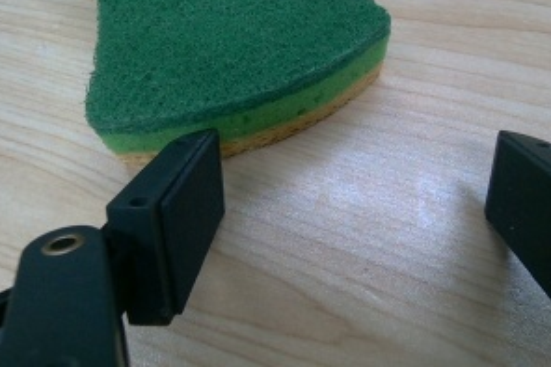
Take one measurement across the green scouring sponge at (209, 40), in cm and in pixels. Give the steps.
Physical size ≈ 7.2 cm
Opposite edges: (99, 40), (386, 40)
Size in pixels = 386 - 99 = 287 px
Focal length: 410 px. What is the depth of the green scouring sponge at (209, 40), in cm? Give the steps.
Depth = focal length * physical size / size in pixels = 410 * 7.2 / 287 = 10.3 cm
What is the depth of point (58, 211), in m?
0.105
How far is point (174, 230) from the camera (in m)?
0.065
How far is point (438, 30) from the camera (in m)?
0.137
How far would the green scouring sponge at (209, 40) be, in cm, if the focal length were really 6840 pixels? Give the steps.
Depth = focal length * physical size / size in pixels = 6840 * 7.2 / 287 = 171.6 cm
